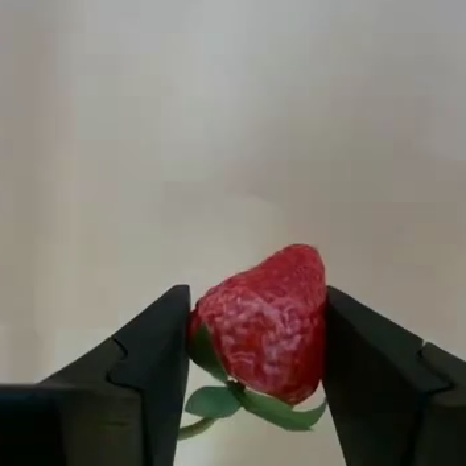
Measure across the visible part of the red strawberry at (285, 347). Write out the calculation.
Real size ~ 2.9 cm
Edges: (244, 273), (311, 394)
Size in the image = sqrt((311 - 244)**2 + (394 - 273)**2) = 138 px
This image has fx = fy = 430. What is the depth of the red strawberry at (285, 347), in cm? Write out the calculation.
Distance from the camera = focal length * real size / size in the image = 430 * 2.9 / 138 = 9.0 cm
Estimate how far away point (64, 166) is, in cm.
17.5
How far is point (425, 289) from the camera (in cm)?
15.7
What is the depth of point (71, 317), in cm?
18.5
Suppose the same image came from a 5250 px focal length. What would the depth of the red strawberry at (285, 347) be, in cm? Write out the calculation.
Distance from the camera = focal length * real size / size in the image = 5250 * 2.9 / 138 = 110.3 cm
